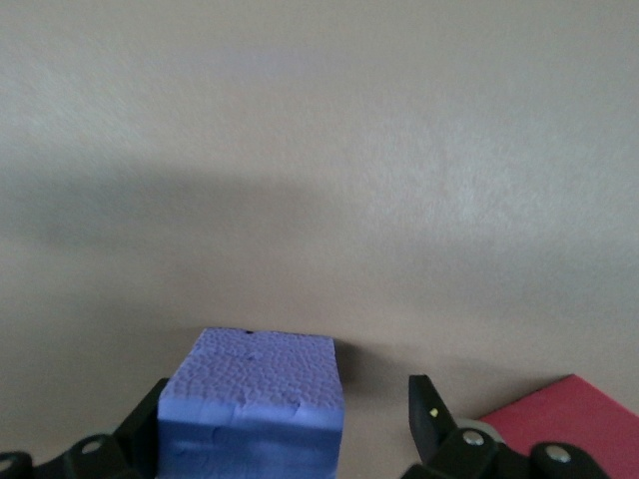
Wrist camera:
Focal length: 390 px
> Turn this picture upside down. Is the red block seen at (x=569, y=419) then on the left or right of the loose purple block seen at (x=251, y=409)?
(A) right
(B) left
(B)
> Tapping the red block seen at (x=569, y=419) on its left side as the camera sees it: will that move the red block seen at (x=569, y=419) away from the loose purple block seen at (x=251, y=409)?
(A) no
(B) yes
(B)
